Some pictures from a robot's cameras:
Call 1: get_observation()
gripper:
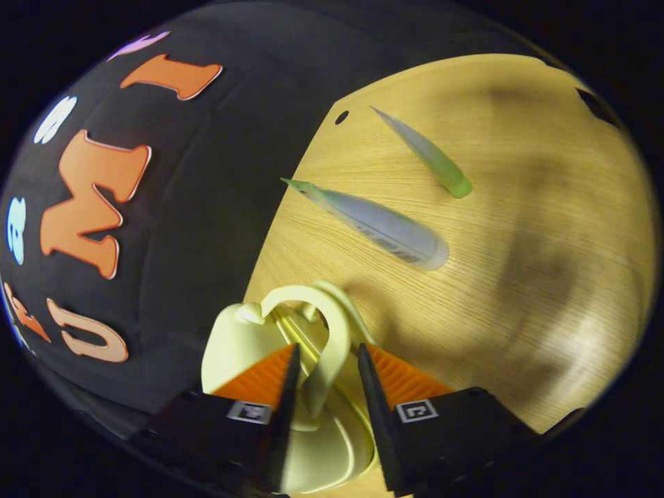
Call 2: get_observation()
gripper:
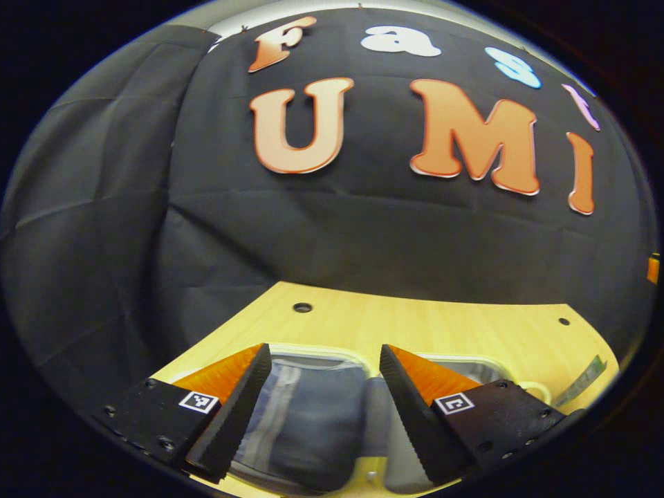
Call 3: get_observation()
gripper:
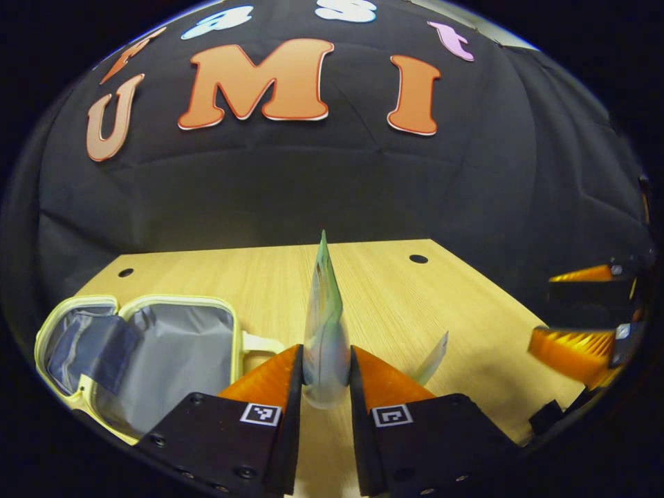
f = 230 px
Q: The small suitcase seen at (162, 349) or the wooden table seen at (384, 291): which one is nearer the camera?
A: the small suitcase
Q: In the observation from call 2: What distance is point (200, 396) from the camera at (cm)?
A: 6.0 centimetres
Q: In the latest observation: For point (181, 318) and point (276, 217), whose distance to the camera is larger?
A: point (276, 217)
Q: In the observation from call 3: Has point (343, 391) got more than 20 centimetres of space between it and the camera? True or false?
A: false
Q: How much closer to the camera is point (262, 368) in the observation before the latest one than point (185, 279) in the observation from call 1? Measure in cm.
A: 42.4 centimetres
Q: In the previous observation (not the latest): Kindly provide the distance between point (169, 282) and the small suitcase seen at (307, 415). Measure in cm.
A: 71.6 centimetres
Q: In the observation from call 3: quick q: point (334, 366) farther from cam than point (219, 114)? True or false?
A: false
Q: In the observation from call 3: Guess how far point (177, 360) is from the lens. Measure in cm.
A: 23.5 centimetres
